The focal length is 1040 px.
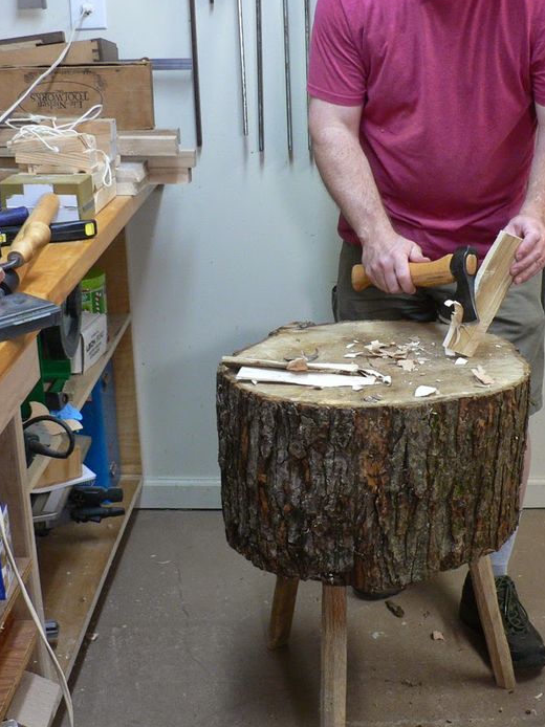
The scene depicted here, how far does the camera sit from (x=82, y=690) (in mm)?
2119

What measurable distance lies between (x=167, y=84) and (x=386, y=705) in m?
1.49

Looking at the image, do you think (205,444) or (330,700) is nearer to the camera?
(330,700)

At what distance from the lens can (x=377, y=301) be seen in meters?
2.17

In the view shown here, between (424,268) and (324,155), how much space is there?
1.29 ft

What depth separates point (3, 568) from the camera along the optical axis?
1609 millimetres

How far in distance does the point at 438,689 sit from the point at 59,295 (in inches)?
46.1

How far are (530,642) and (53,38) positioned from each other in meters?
1.65

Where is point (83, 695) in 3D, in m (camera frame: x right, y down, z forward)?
(-0.38, 0.67, 2.11)

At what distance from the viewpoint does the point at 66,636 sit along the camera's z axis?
208cm

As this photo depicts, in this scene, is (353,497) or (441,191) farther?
(441,191)

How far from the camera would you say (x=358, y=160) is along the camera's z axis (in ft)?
6.61

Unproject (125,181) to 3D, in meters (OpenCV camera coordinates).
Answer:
(-0.29, -0.36, 2.07)

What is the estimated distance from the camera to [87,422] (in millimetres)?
2504

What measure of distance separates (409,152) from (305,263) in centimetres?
65

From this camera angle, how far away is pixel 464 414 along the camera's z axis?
1.59 m

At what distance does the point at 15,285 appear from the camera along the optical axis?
1371mm

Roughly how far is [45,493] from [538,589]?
3.80 ft

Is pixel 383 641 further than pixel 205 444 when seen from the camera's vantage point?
No

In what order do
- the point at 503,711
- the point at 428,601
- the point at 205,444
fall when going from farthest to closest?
the point at 205,444 → the point at 428,601 → the point at 503,711

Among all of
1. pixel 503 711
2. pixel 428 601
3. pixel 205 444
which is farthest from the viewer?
pixel 205 444

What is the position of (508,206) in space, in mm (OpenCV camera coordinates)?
(484, -321, 2101)

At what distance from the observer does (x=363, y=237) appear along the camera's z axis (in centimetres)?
196
